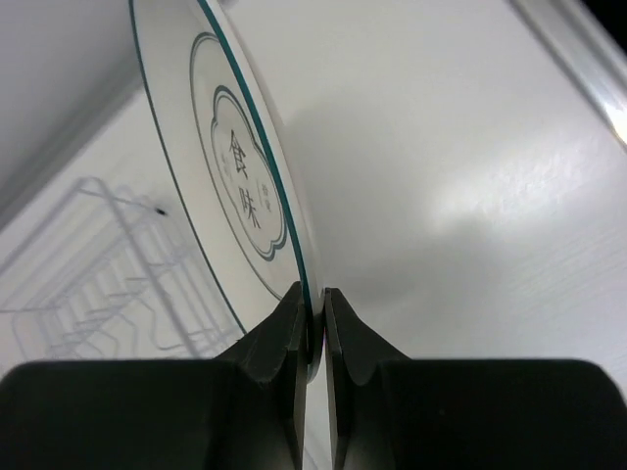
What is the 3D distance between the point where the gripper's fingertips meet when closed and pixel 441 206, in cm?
24.1

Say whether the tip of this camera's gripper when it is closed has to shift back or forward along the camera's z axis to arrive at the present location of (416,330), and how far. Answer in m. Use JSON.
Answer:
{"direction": "forward", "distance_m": 0.217}

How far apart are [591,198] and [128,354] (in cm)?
53.8

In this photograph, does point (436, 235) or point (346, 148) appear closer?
point (436, 235)

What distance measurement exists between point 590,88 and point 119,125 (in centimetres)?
51.4

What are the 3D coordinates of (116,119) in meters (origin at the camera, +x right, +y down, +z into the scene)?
(-0.265, -0.155, 0.495)

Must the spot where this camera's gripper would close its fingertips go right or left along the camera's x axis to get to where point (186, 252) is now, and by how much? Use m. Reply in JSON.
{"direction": "left", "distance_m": 0.157}

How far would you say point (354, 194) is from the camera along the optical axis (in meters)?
0.384

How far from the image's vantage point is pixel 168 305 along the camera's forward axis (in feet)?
1.545

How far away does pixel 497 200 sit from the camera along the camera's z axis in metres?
0.338

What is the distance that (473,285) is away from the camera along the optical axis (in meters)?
0.347

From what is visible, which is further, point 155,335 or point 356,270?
point 155,335

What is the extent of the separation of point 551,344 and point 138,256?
0.461 m

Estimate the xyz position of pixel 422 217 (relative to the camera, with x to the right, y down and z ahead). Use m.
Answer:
(0.095, -0.021, 0.361)

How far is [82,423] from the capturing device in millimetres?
30

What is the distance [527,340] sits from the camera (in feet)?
1.090

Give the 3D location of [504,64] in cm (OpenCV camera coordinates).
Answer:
(16.0, -15.3, 33.2)

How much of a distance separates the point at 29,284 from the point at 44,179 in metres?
0.156

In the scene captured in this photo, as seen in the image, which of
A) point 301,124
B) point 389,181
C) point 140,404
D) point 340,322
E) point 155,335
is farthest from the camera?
point 155,335

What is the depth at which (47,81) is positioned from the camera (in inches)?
18.98

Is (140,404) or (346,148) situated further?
(346,148)

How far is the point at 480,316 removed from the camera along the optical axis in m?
0.345

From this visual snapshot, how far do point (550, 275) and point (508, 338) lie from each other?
6.5cm

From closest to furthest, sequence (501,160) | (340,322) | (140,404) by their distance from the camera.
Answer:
(140,404) → (340,322) → (501,160)

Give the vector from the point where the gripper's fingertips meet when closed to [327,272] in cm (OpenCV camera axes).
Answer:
(1.0, 1.2, 24.6)

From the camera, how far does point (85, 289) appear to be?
0.521m

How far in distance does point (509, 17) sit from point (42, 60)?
51.1 centimetres
